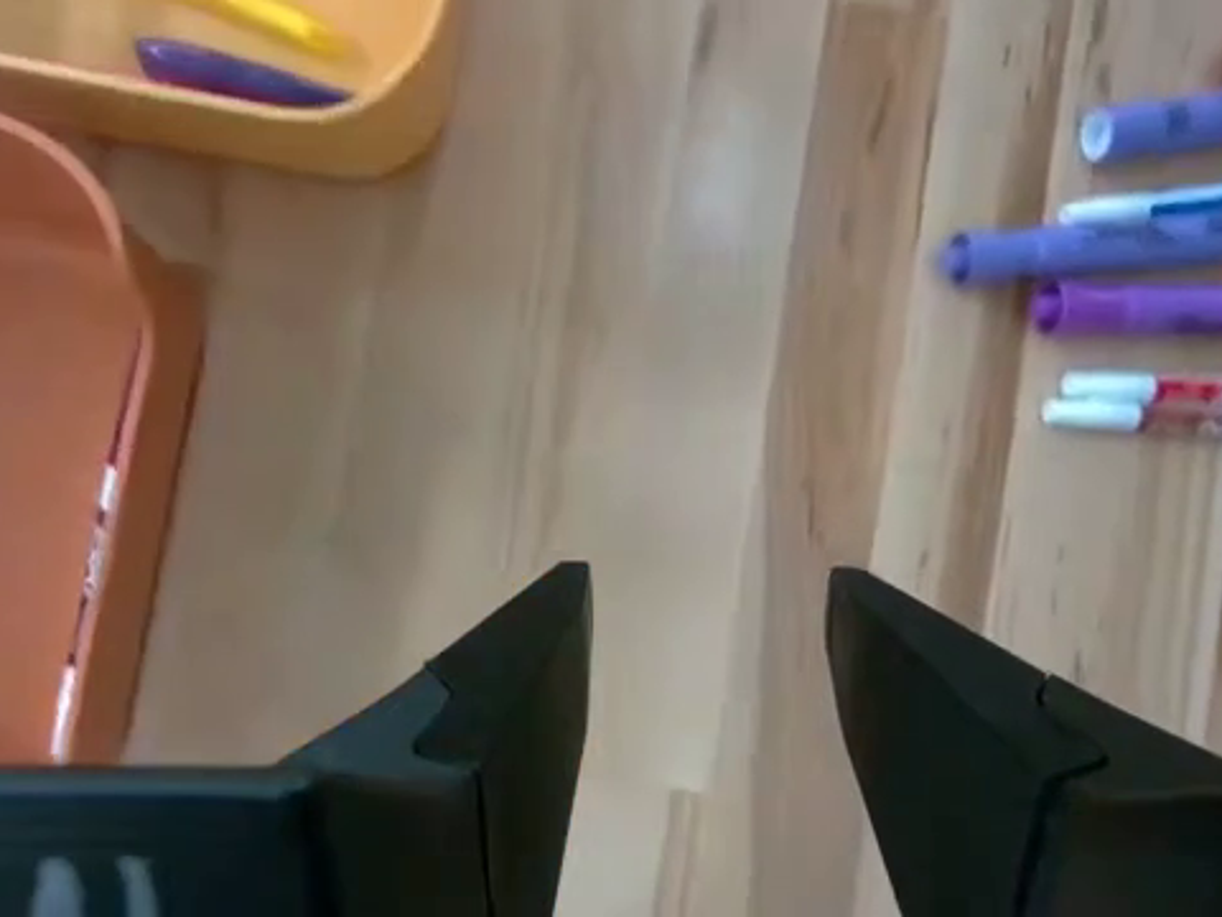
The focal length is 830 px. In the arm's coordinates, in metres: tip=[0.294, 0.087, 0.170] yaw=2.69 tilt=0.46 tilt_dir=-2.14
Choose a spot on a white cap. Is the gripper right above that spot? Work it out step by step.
White cap: pixel (1083, 416)
Going straight down, the gripper lands at: (652, 580)
Error right in the picture ≈ 0.149 m
Error up in the picture ≈ 0.055 m
Picture right, in the arm's axes = (cos(yaw), sin(yaw)) = (cos(2.69), sin(2.69)) = (-0.900, 0.436)
Picture up, in the arm's axes = (-sin(yaw), cos(yaw)) = (-0.436, -0.900)
Move = error right · picture right + error up · picture up = 0.149 · (-0.900, 0.436) + 0.055 · (-0.436, -0.900) = (-0.158, 0.015) m
New position = tip + move = (0.294, 0.087) + (-0.158, 0.015) = (0.136, 0.102) m
Length of the move = √((-0.158)² + 0.015²) = 0.159 m
Lined up (within 0.02 m)? 0.159 ≥ 0.02, so no
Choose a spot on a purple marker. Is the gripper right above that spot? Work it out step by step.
Purple marker: pixel (1078, 309)
Going straight down, the gripper lands at: (652, 580)
Error right in the picture ≈ 0.143 m
Error up in the picture ≈ 0.090 m
Picture right, in the arm's axes = (cos(yaw), sin(yaw)) = (cos(2.69), sin(2.69)) = (-0.900, 0.436)
Picture up, in the arm's axes = (-sin(yaw), cos(yaw)) = (-0.436, -0.900)
Move = error right · picture right + error up · picture up = 0.143 · (-0.900, 0.436) + 0.090 · (-0.436, -0.900) = (-0.168, -0.019) m
New position = tip + move = (0.294, 0.087) + (-0.168, -0.019) = (0.126, 0.068) m
Length of the move = √((-0.168)² + (-0.019)²) = 0.169 m
Lined up (within 0.02 m)? 0.169 ≥ 0.02, so no
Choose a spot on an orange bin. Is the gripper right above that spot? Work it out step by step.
Orange bin: pixel (42, 332)
Going straight down, the gripper lands at: (652, 580)
Error right in the picture ≈ -0.192 m
Error up in the picture ≈ 0.077 m
Picture right, in the arm's axes = (cos(yaw), sin(yaw)) = (cos(2.69), sin(2.69)) = (-0.900, 0.436)
Picture up, in the arm's axes = (-sin(yaw), cos(yaw)) = (-0.436, -0.900)
Move = error right · picture right + error up · picture up = -0.192 · (-0.900, 0.436) + 0.077 · (-0.436, -0.900) = (0.139, -0.153) m
New position = tip + move = (0.294, 0.087) + (0.139, -0.153) = (0.433, -0.066) m
Length of the move = √(0.139² + (-0.153)²) = 0.207 m
Lined up (within 0.02 m)? 0.207 ≥ 0.02, so no
